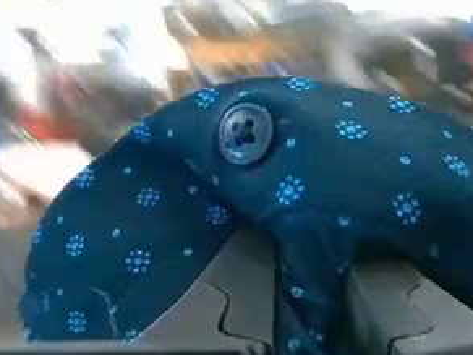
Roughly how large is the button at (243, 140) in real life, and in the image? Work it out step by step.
Real size ~ 1.3 cm
Opposite edges: (239, 165), (251, 104)
Size in pixels = sqrt((251 - 239)**2 + (165 - 104)**2) = 62 px
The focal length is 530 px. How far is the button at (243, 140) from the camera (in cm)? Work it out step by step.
Depth = focal length * real size / size in pixels = 530 * 1.3 / 62 = 11.1 cm
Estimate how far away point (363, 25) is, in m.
3.862
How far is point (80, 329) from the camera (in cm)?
10.7
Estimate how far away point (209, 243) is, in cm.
10.2
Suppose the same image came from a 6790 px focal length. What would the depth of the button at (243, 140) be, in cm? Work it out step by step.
Depth = focal length * real size / size in pixels = 6790 * 1.3 / 62 = 142.4 cm
